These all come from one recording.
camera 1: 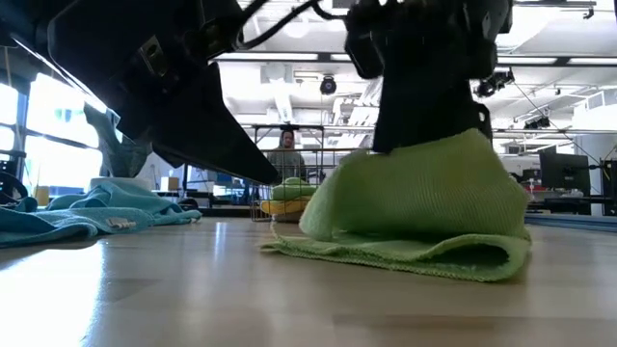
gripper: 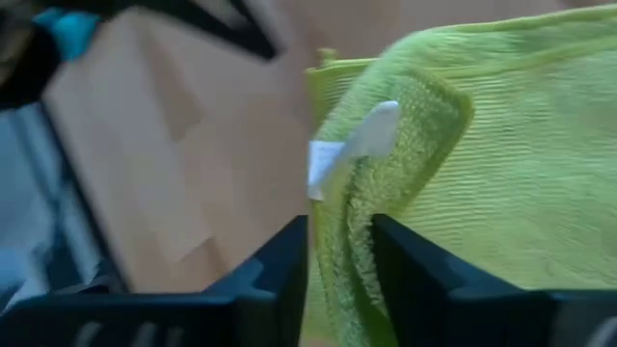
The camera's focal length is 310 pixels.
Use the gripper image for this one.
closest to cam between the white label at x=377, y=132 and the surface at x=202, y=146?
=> The white label at x=377, y=132.
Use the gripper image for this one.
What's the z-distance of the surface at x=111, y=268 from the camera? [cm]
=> 24.6 centimetres.
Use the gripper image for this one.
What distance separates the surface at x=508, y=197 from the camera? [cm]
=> 13.1 centimetres.
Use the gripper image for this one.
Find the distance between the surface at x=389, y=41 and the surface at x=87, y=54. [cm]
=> 25.1 centimetres.
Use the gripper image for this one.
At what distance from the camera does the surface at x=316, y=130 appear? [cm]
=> 17.8 centimetres.
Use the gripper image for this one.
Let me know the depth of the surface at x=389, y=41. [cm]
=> 16.1 centimetres.
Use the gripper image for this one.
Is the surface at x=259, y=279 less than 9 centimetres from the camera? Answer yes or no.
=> Yes.
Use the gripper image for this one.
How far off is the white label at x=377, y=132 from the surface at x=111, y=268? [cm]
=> 24.4 centimetres.
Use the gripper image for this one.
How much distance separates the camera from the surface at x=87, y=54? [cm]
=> 26.0 centimetres.
